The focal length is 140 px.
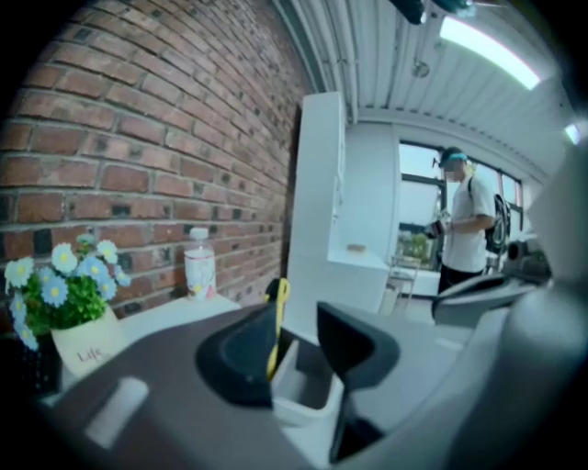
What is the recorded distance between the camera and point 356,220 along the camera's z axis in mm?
1890

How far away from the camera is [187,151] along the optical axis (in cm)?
27.5

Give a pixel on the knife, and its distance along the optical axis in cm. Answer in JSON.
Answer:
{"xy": [282, 296], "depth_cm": 16.3}

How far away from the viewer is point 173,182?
26.1 centimetres

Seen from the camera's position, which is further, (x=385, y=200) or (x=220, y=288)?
(x=385, y=200)

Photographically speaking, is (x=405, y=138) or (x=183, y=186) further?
(x=405, y=138)

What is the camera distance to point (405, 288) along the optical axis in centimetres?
173.3

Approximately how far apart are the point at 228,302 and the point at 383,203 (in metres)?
2.123

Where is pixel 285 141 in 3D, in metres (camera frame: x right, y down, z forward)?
(-0.059, -0.575, 0.739)

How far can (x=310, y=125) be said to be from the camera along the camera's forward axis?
2.449ft

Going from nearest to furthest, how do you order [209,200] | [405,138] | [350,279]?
[209,200] → [350,279] → [405,138]

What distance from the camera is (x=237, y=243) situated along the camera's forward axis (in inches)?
20.25

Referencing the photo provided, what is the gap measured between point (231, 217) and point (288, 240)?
1.792ft

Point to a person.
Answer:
[469,229]

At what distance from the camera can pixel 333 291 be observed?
77.8 cm

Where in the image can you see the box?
[307, 386]

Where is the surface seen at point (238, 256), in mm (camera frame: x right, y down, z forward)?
(-227, 79, 529)

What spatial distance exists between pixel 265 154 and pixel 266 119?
179 mm

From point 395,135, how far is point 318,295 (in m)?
2.471

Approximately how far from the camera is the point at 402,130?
4.939ft
